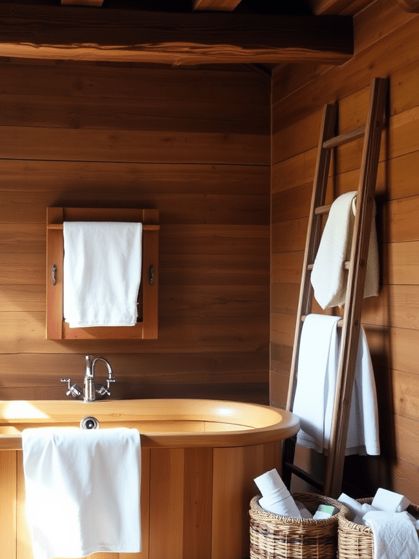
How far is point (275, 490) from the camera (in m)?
2.789
